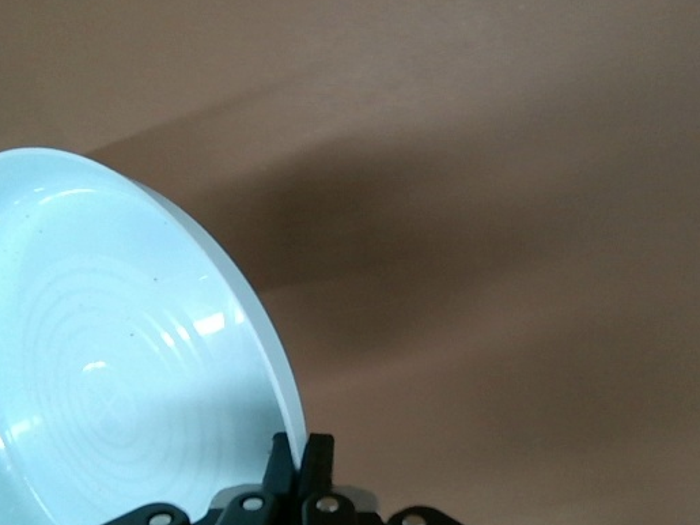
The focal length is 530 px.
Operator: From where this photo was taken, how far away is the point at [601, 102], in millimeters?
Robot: 413mm
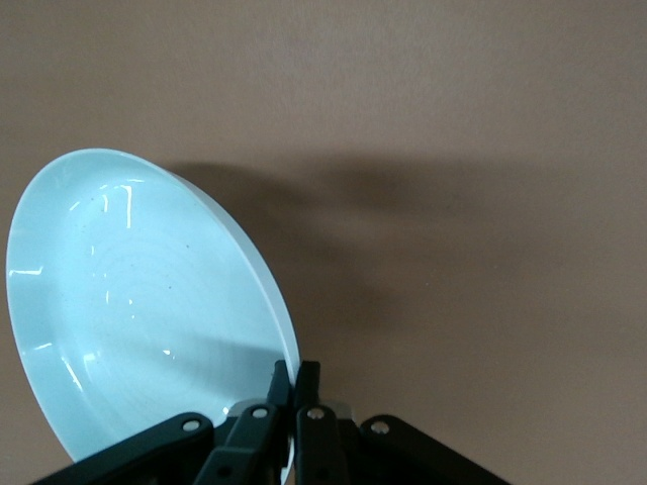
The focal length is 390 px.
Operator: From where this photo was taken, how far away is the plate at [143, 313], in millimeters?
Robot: 198mm
